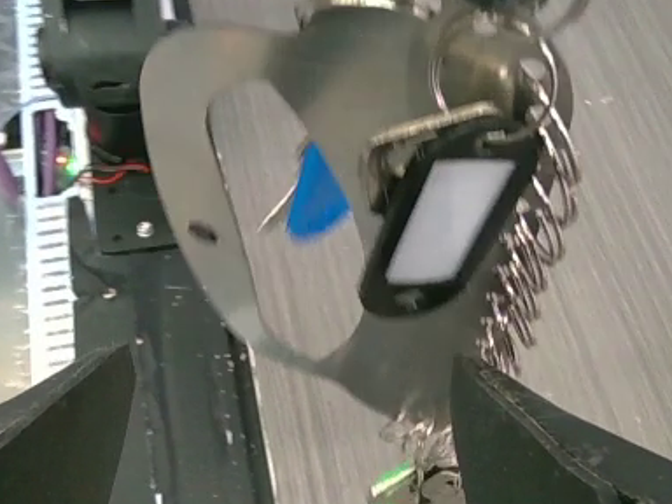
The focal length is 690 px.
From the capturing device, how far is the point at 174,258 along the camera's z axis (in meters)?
0.47

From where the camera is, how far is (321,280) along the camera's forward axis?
0.48m

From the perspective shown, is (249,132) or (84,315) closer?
(84,315)

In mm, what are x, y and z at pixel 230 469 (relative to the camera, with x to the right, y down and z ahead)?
(-66, 135, 414)

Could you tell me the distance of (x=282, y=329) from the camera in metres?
0.46

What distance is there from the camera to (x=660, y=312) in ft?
1.65

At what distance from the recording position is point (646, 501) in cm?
7.1

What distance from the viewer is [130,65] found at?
1.298ft

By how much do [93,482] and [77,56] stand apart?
0.32 m

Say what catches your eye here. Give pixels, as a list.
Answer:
- white window [443,223]
- coiled silver chain [529,245]
- blue tag [319,195]
- keyring [245,263]

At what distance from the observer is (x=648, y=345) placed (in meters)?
0.49

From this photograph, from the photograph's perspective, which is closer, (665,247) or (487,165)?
(487,165)

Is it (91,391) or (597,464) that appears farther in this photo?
(91,391)

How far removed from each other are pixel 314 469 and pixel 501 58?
1.183 ft

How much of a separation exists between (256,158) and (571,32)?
312 mm

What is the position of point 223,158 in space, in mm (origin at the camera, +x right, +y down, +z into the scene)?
(-86, -70, 520)

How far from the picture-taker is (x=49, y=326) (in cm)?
44.1

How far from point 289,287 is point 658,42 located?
413 millimetres
